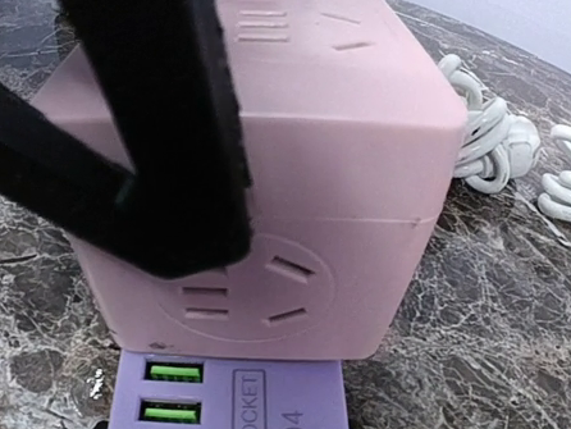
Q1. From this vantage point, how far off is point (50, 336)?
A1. 12.1 cm

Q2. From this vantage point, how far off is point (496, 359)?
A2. 14.0 cm

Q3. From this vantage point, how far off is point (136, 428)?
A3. 7.5 cm

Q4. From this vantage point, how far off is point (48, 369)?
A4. 11.3 cm

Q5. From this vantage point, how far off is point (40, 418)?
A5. 10.1 cm

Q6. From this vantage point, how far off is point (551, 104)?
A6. 33.9 cm

